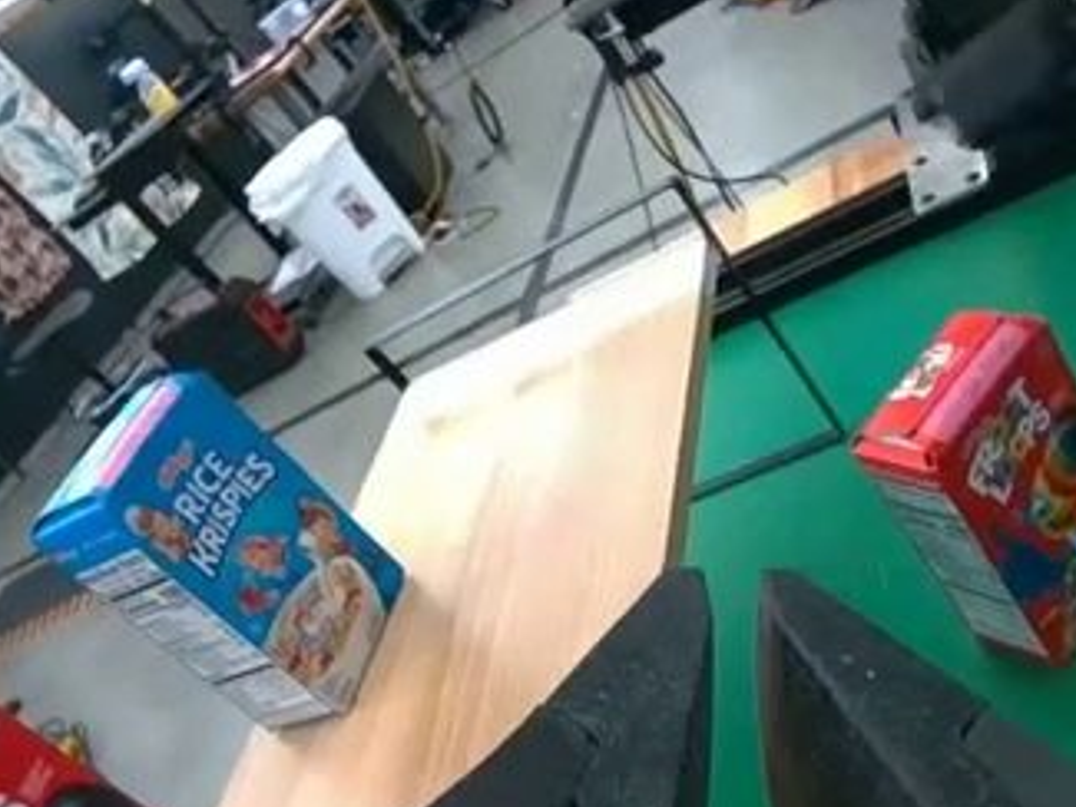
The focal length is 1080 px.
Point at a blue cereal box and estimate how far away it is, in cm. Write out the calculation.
Pixel: (196, 530)
Endpoints: (98, 442), (367, 661)
Span in pixels = √((367 - 98)² + (661 - 442)²) = 347 px
Real span ≈ 12.7 cm
Depth = focal length × real span / span in pixels = 1080 × 12.7 / 347 = 39.5 cm
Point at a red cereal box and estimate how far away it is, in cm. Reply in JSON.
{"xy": [981, 451], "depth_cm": 36.9}
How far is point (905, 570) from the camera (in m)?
0.500
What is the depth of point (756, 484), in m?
0.613
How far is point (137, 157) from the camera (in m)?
3.737
